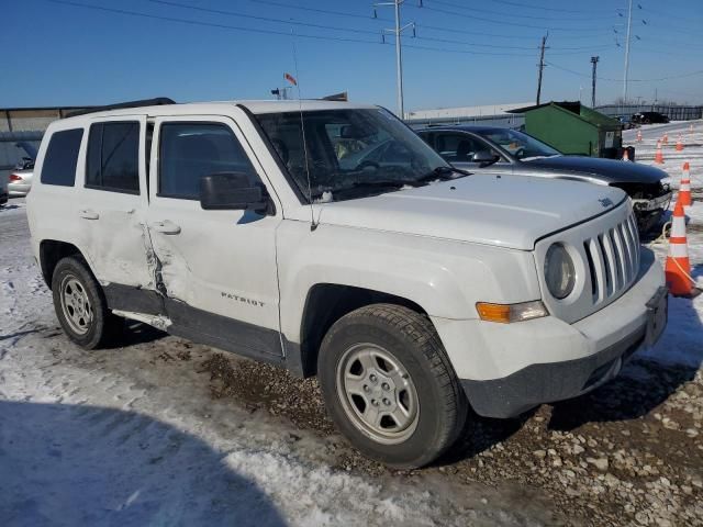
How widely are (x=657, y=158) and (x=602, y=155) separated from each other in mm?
6241

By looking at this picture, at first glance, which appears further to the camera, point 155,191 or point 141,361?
point 141,361

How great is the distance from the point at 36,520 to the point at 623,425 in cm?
314

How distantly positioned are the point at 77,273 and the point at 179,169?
154 cm

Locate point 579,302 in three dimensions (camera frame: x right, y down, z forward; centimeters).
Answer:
(106, 18, 267)

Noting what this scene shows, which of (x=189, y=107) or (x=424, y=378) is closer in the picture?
(x=424, y=378)

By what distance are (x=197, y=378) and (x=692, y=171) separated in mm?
14871

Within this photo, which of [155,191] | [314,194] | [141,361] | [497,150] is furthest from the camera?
[497,150]

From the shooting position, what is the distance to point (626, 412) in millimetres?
3447

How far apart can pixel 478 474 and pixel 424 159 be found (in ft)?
7.21

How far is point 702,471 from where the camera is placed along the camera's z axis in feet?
9.41

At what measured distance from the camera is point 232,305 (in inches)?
138

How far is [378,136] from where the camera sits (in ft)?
13.5

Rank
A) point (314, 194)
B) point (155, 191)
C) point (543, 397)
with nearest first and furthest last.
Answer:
point (543, 397), point (314, 194), point (155, 191)

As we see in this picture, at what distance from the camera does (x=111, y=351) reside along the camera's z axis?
486 centimetres

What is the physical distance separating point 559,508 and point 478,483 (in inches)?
15.5

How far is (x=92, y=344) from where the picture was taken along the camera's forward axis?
4.79 metres

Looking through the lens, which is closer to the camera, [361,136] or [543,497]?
[543,497]

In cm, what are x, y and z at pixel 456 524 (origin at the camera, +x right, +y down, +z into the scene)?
(47, 117, 258)

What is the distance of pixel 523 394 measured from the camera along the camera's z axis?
8.38 feet

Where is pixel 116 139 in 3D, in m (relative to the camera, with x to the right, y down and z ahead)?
(-1.75, -0.92, 4.29)

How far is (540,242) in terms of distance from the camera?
2.58 meters

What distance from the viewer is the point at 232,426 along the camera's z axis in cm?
352
